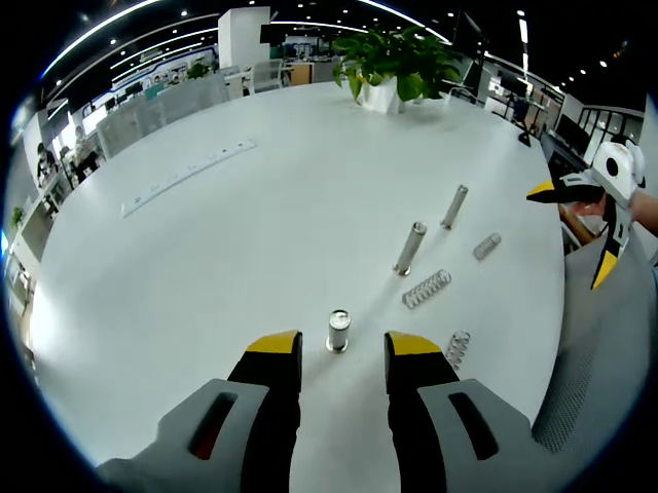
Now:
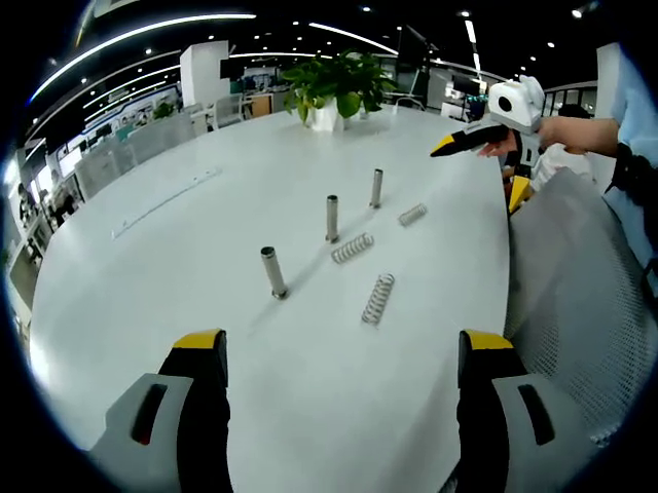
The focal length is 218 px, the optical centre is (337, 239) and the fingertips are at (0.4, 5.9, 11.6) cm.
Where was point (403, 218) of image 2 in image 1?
[478, 251]
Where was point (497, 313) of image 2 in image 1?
[544, 381]
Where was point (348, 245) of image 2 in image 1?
[421, 286]
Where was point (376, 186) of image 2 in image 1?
[455, 206]
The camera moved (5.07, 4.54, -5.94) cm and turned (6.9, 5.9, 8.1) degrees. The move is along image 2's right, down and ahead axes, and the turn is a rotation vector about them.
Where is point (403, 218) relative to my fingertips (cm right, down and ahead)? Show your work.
In image 1: (478, 251)
Lens distortion: too large to triangulate
Depth ≈ 27.9 cm
Right of the camera ≈ 8.7 cm
Down from the camera ≈ -2.8 cm
Offset = (right, down, depth) - fingertips = (8.7, -2.8, 27.9) - (0.4, 5.9, 11.6) = (8.3, -8.7, 16.3) cm
Is that point where the fingertips would close? no
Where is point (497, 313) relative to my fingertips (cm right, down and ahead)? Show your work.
In image 1: (544, 381)
Lens distortion: too large to triangulate
Depth ≈ 17.3 cm
Right of the camera ≈ 16.6 cm
Down from the camera ≈ 7.8 cm
Offset = (right, down, depth) - fingertips = (16.6, 7.8, 17.3) - (0.4, 5.9, 11.6) = (16.2, 1.9, 5.7) cm
Is that point where the fingertips would close? no
